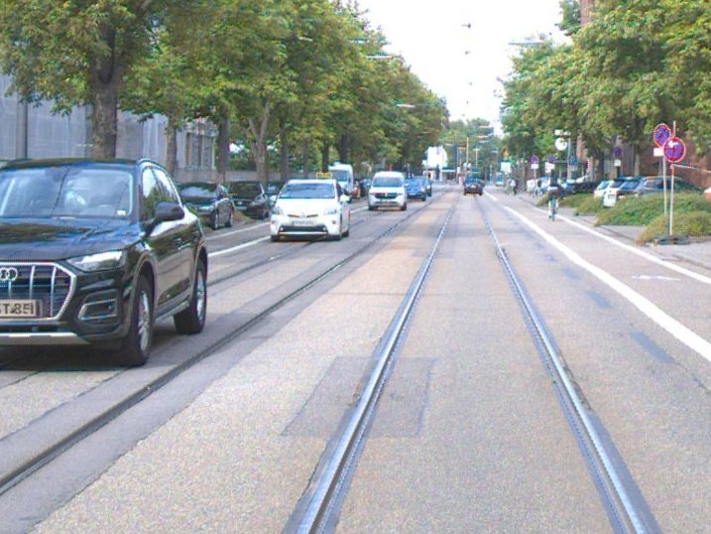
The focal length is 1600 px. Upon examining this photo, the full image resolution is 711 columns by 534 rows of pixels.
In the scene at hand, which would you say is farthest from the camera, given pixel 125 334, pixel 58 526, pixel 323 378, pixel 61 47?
pixel 61 47

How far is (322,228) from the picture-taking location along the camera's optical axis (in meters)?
40.0

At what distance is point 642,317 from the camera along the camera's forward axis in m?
18.3

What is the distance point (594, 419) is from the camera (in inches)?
405

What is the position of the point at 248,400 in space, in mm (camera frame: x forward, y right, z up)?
(11180, -727, -870)

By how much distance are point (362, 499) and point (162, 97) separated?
162 ft

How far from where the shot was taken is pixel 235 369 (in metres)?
12.9

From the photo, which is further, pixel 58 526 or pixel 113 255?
pixel 113 255

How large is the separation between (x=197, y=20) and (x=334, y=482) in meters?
35.0

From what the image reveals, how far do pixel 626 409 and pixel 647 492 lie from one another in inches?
117

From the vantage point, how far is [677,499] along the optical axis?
300 inches

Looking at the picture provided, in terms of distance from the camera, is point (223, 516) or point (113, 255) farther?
point (113, 255)

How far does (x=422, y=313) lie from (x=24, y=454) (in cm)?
978

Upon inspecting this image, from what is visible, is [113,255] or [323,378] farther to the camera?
[113,255]

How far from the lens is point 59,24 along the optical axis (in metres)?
33.2

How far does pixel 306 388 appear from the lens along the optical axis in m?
11.7

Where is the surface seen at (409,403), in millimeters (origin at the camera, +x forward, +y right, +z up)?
(11005, 370, -887)

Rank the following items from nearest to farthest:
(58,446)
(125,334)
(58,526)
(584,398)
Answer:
(58,526)
(58,446)
(584,398)
(125,334)

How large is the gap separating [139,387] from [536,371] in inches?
124

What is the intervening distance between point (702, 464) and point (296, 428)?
102 inches

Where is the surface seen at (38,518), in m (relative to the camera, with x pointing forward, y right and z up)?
(7.37, -1.41, -1.07)

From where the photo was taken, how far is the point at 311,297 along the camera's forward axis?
20809 millimetres

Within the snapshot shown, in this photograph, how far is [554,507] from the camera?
24.4 feet
